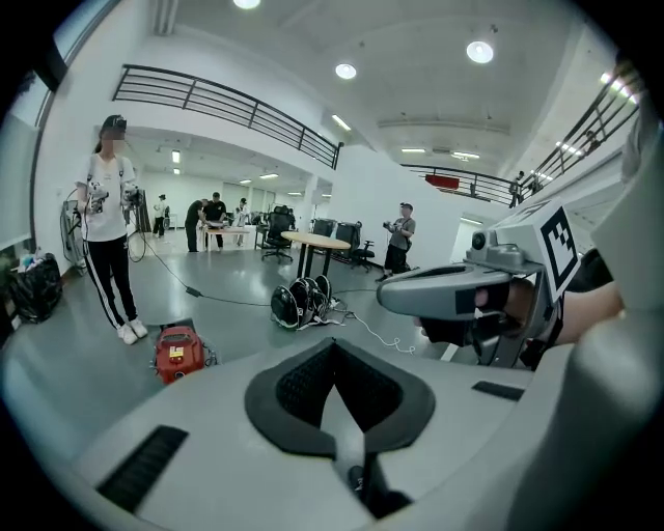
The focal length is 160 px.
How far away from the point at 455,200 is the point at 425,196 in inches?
30.68

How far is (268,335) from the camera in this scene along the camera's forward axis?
1.29 meters

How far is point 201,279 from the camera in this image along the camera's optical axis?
75.82 inches

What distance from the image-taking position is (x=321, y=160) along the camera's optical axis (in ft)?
15.68

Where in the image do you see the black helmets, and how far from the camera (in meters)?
[302, 304], 1.473 meters

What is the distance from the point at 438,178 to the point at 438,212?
7.477 ft

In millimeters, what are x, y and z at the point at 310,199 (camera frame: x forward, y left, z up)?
(4632, 681, 1938)

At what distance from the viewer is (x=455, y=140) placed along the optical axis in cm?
478.0

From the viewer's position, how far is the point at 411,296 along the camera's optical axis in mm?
104

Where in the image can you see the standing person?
[109, 208]

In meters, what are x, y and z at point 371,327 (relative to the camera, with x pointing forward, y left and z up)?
(1.725, -0.457, -0.761)

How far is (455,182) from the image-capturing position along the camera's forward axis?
4245mm

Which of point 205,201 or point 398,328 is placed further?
point 205,201

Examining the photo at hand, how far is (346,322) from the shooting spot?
68.58 inches

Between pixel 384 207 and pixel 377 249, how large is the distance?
1.22 metres

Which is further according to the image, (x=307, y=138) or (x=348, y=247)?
(x=307, y=138)

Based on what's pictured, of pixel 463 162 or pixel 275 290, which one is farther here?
pixel 463 162

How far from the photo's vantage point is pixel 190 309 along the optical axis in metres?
1.27

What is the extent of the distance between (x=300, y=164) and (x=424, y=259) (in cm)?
441.7

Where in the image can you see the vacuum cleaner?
(177,354)
